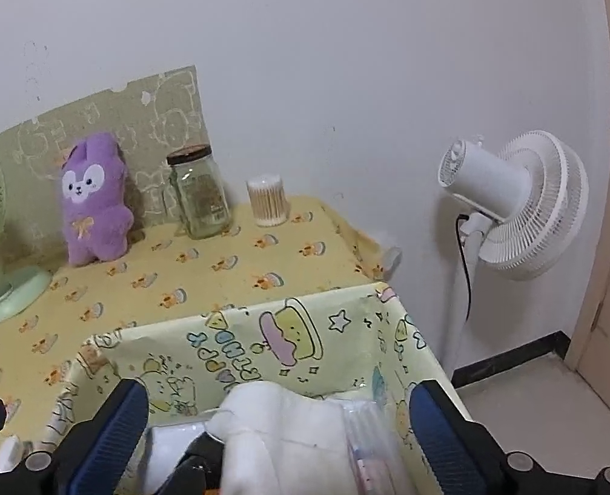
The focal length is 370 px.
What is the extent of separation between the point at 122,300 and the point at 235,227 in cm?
23.3

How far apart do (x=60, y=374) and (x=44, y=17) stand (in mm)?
628

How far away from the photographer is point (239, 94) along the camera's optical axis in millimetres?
620

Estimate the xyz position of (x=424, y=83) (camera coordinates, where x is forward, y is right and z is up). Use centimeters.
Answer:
(66.8, 23.9, 33.0)

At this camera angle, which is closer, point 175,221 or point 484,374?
point 175,221

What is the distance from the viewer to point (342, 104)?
2.169 ft

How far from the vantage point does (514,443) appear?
874mm

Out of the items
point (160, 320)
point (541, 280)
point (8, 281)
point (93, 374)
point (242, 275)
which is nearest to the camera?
point (93, 374)

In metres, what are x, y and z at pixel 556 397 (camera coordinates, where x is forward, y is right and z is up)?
(0.973, 0.864, -0.475)

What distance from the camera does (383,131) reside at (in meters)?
0.696

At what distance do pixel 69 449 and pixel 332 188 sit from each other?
688 millimetres

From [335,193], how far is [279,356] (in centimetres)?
54.1

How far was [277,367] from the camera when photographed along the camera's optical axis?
0.747 ft

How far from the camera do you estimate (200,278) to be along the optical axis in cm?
46.8

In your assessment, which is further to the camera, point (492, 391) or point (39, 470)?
point (492, 391)

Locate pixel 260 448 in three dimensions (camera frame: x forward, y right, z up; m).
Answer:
(0.157, -0.020, -0.094)

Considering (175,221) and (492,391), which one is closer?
(175,221)

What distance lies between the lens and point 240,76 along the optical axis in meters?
0.608

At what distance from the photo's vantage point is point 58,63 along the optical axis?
51.5 centimetres

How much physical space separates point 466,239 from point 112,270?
61.6 cm

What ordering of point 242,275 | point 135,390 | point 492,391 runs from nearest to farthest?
point 135,390 → point 242,275 → point 492,391

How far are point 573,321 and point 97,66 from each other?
155.1 cm

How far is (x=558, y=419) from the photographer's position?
0.901 m
